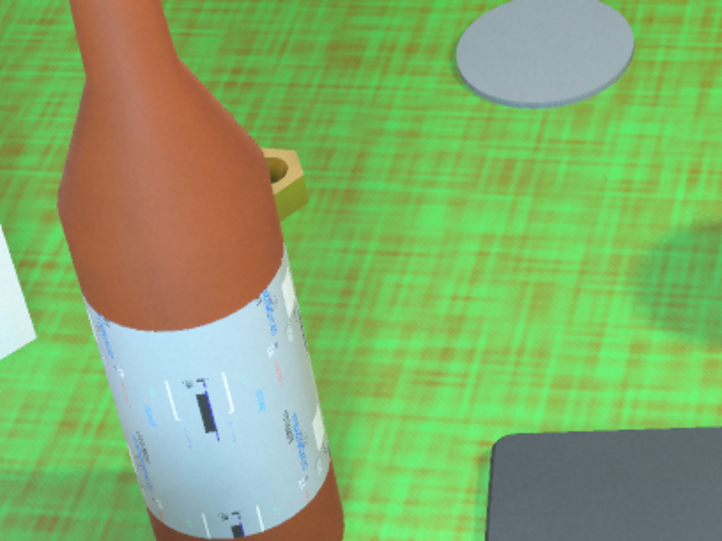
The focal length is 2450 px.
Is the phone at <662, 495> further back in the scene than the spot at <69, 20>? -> No.
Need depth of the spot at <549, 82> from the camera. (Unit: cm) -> 118.0
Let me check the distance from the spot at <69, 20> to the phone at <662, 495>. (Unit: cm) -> 47.1
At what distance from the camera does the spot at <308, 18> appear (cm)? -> 125.4
